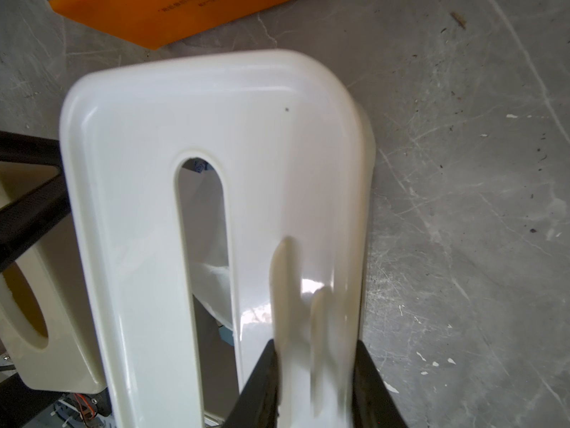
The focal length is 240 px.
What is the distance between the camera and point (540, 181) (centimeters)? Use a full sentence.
Relative to the camera, point (540, 181) sits at a depth of 14.0 centimeters.
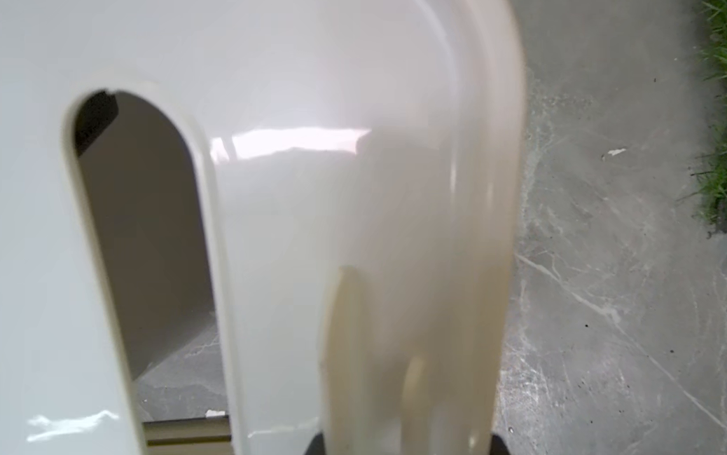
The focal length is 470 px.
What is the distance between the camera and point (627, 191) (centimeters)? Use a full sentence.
Relative to the camera, point (627, 191) sits at a depth of 22.6 centimeters.
